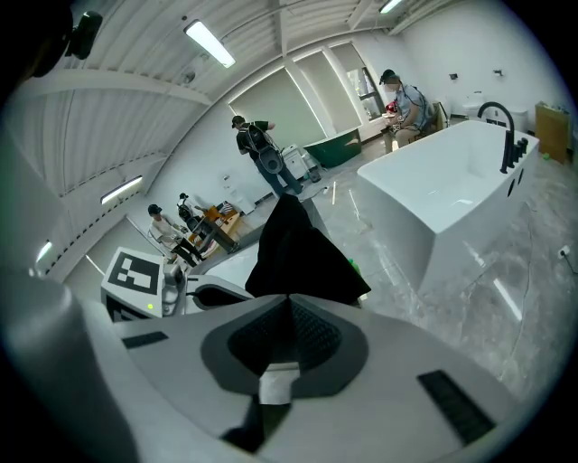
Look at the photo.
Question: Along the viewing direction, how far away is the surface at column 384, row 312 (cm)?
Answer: 67 cm

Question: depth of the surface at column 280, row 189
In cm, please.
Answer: 263 cm

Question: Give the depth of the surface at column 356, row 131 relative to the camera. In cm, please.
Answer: 246 cm

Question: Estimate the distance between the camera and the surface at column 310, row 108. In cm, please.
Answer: 268 cm

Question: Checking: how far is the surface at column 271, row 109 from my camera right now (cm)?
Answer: 265 cm

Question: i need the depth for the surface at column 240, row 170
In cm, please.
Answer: 330 cm

